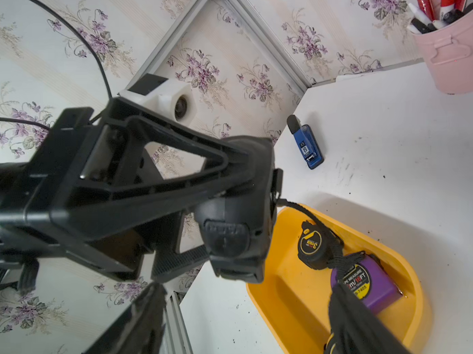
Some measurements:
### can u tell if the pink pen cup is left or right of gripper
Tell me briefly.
Right, no doubt.

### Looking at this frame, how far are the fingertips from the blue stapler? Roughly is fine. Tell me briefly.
The fingertips are 17 in from the blue stapler.

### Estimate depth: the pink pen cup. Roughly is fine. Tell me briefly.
Maybe 12 in.

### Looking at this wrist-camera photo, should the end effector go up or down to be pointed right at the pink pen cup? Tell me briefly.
Move up in the image.

